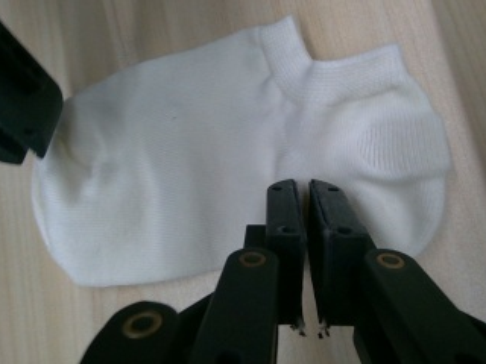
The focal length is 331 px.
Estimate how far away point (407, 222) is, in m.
0.107
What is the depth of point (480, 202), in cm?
11.0
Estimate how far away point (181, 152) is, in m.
0.127
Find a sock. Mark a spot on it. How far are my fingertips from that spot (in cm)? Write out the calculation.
Where the fingertips would meet: at (294, 201), depth ≈ 11.2 cm
Sock: at (197, 152), depth ≈ 12.6 cm
Forward = object depth − fingertip depth = 12.6 − 11.2 = 1.4 cm
Right of the fingertips ≈ -3.5 cm
Down from the fingertips ≈ -1.8 cm
Total distance = √(forward² + right² + down²) = √(1.4² + (-3.5)² + (-1.8)²) = 4.2 cm
